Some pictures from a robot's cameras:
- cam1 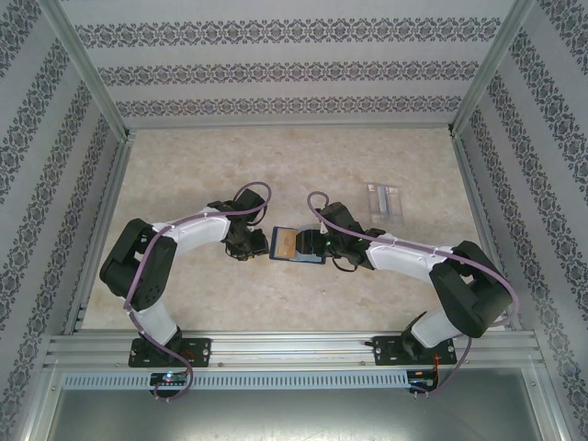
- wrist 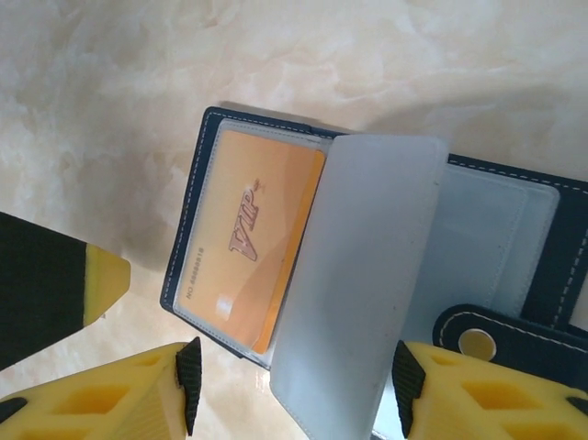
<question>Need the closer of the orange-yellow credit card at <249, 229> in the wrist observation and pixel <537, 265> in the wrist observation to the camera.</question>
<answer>Pixel <537, 265> in the wrist observation</answer>
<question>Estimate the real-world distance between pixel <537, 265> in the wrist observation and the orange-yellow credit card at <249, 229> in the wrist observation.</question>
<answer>Around 0.104 m</answer>
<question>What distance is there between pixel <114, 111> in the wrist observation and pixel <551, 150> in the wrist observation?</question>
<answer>Around 0.227 m</answer>
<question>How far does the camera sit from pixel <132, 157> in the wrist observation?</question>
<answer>Around 0.212 m</answer>
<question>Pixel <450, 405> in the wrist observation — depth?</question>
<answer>Around 0.062 m</answer>
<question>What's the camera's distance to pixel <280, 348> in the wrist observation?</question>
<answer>Around 0.132 m</answer>
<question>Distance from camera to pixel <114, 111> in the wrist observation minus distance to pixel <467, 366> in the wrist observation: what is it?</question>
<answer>Around 0.149 m</answer>
